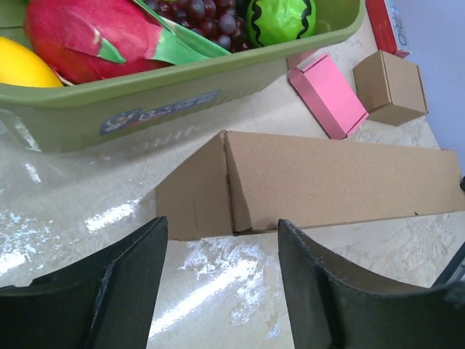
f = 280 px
- How close are the fingertips to the reddish-pink fruit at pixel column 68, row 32, distance-wise?
A) 5.2 centimeters B) 2.7 centimeters C) 9.8 centimeters D) 18.8 centimeters
- D)
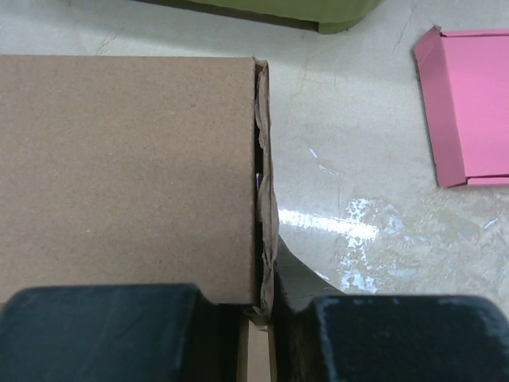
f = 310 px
- How close are the fingertips to the paper box at pixel column 464, row 73, distance-wise?
A) 22.4 centimeters B) 32.7 centimeters
- A)
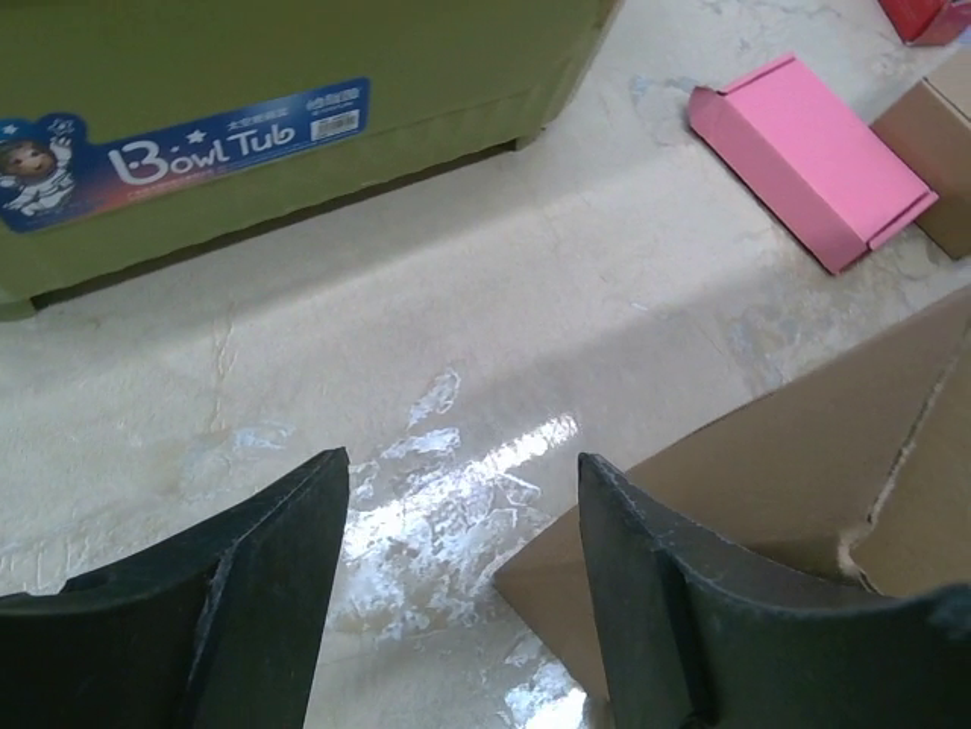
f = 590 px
- How close are the fingertips to the paper box at pixel column 926, row 128, distance-wise?
A) 5.8 centimeters B) 36.7 centimeters C) 19.9 centimeters D) 10.8 centimeters
- B)
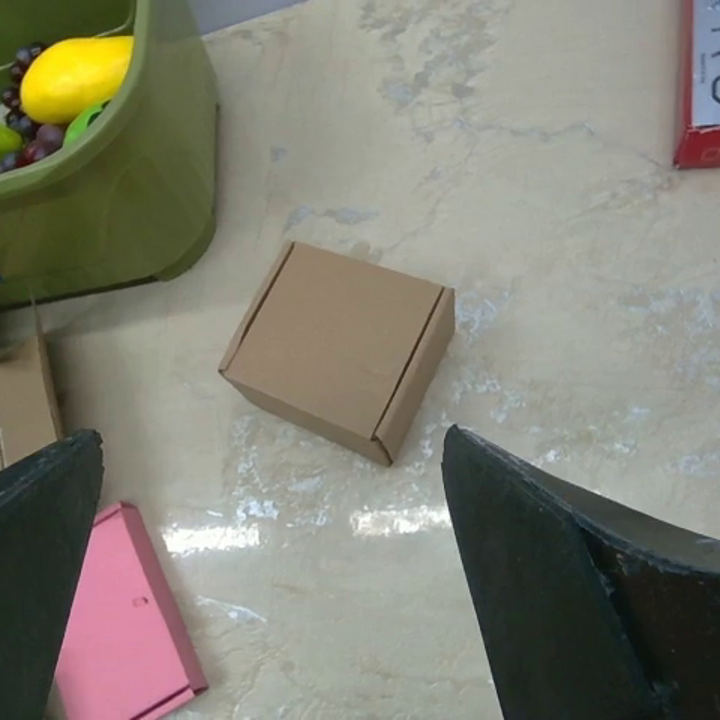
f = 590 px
- How close are the fingertips to the pink block, distance-wise?
A) 14.6 centimeters B) 27.5 centimeters
- B)
